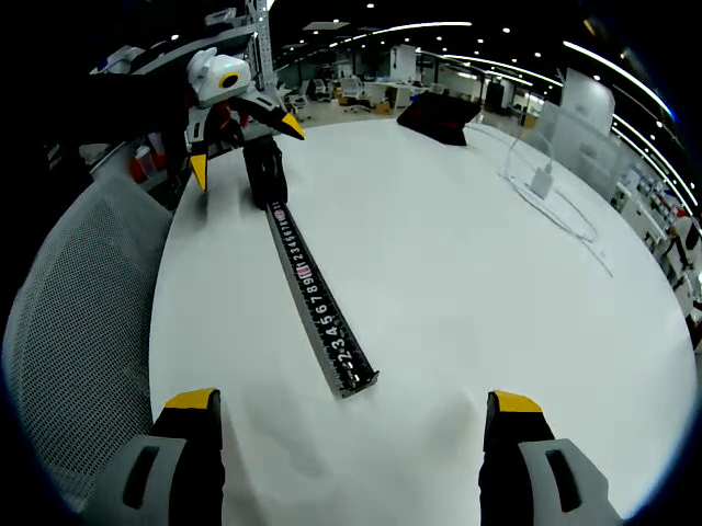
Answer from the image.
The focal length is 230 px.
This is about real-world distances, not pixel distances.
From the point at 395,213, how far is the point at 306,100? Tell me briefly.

439.4 centimeters or so.

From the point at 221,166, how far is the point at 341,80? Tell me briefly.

406.5 centimeters or so.

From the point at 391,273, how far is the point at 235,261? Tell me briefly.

15.4 centimeters or so.

